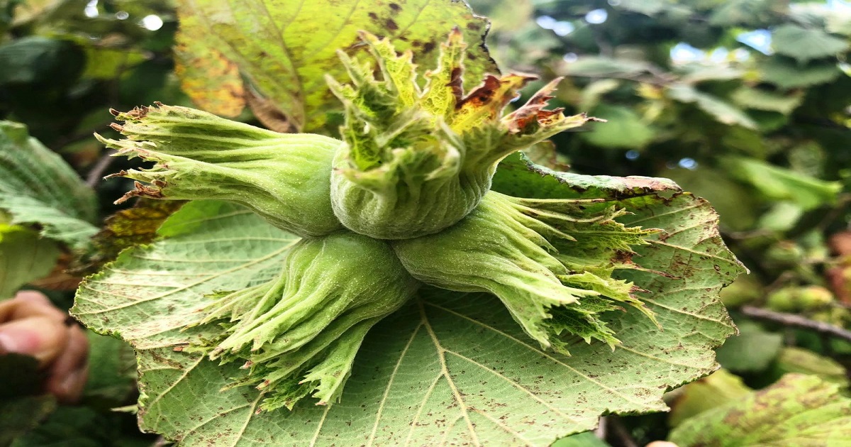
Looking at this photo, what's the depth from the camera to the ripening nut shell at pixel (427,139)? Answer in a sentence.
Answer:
From the lens, the ripening nut shell at pixel (427,139) is about 12.3 cm away.
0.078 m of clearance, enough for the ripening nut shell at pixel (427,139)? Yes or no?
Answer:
Yes
